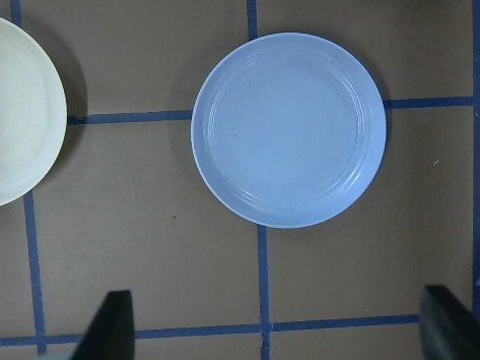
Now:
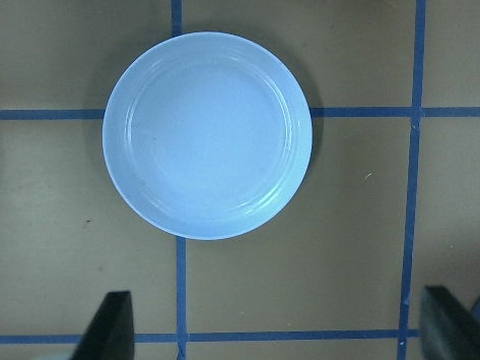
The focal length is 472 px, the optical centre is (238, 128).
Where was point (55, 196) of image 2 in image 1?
[142, 194]
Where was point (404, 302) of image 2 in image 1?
[476, 283]
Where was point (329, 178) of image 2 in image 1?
[399, 166]
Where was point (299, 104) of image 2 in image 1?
[372, 97]
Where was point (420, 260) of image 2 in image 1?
out of view
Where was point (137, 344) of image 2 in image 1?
[222, 336]
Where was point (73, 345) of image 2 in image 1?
[160, 339]
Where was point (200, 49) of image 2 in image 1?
[277, 49]
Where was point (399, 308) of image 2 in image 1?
[471, 290]
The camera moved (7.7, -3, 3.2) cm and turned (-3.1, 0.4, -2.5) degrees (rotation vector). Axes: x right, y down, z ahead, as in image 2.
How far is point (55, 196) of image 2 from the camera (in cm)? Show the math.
Match in image 1: (142, 194)
Lens distortion: small
Corrected for the turn = (142, 194) rotated by (3.1, -0.4, 2.5) degrees = (137, 164)
Parallax in x = 137 - 55 = 82 px
Pixels from centre = 137 - 238 = -101 px
Depth = (focal length * move right - pixels from centre * move ahead) / parallax = (472 * 7.7 - (-101) * 3.2) / 82 = (3634.4 - (-323.2)) / 82 = 3957.6 / 82 = 48.3 cm
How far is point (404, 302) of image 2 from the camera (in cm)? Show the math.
Match in image 1: (476, 283)
Lens distortion: small
Corrected for the turn = (476, 283) rotated by (3.1, -0.4, 2.5) degrees = (462, 265)
Parallax in x = 462 - 404 = 58 px
Pixels from centre = 462 - 238 = 224 px
Depth = (focal length * move right - pixels from centre * move ahead) / parallax = (472 * 7.7 - 224 * 3.2) / 58 = (3634.4 - 716.8) / 58 = 2917.6 / 58 = 50.3 cm
